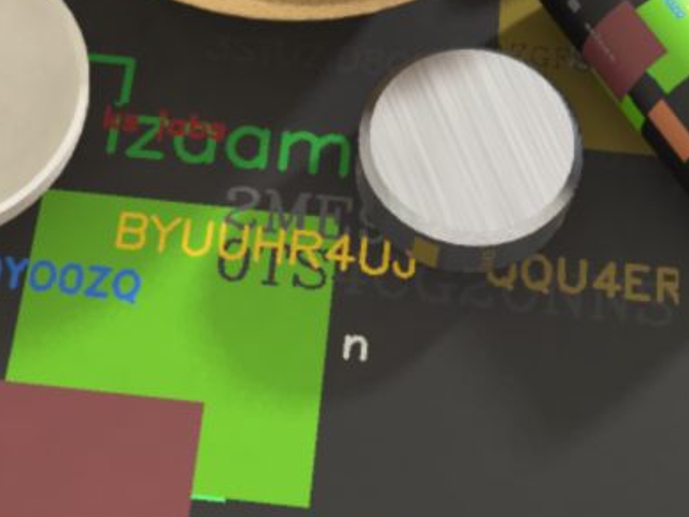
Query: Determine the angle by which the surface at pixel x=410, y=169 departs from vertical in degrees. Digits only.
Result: 90
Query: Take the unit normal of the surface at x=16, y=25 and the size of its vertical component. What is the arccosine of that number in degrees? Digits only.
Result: 54
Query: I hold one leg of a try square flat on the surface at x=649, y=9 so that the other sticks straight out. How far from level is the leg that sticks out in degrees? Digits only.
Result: 74
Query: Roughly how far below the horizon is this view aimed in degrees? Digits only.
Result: 67
